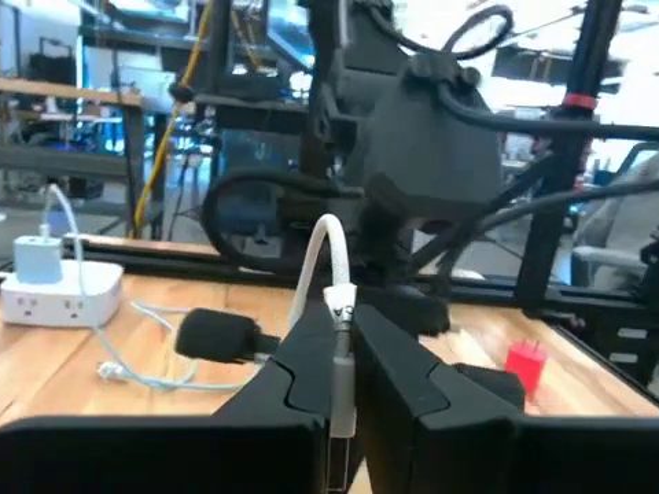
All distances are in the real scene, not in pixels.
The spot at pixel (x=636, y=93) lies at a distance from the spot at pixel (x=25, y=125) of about 545 cm.
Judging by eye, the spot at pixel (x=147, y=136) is 207 cm from the camera.
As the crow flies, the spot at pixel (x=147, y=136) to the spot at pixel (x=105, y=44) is 258 cm.
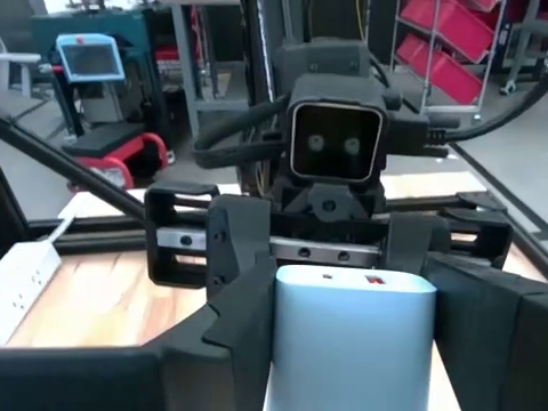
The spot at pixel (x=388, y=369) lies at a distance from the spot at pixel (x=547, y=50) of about 419 cm.
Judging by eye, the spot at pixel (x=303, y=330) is 8 cm from the camera.
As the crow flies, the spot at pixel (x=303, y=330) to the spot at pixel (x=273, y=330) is 1 cm.
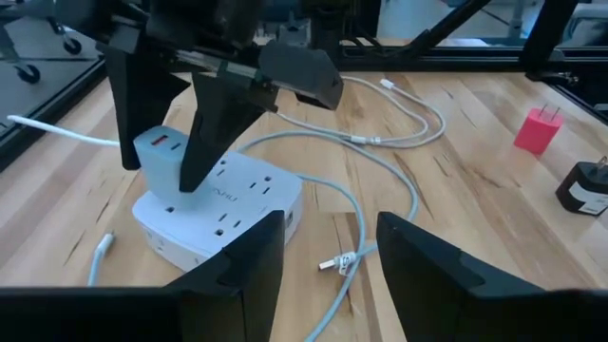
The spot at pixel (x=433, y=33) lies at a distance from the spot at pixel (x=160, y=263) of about 53 cm.
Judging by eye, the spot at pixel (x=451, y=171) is 34 cm from the camera.
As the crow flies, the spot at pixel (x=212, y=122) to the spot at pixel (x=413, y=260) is 14 cm.
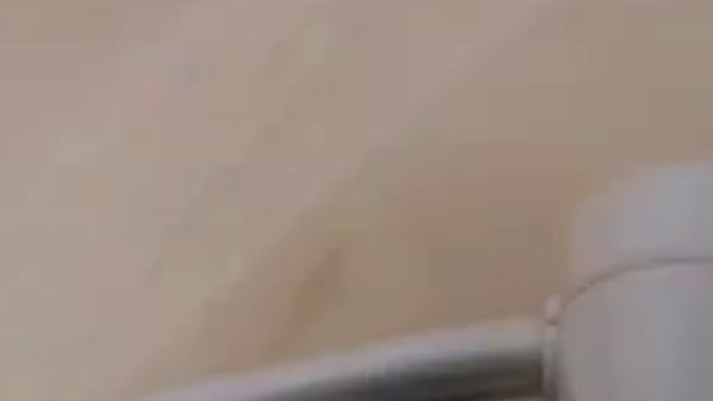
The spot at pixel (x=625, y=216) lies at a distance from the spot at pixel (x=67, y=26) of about 9 cm.
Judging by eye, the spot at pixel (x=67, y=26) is 13 cm from the camera.
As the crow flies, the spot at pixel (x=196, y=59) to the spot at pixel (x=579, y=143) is 6 cm.
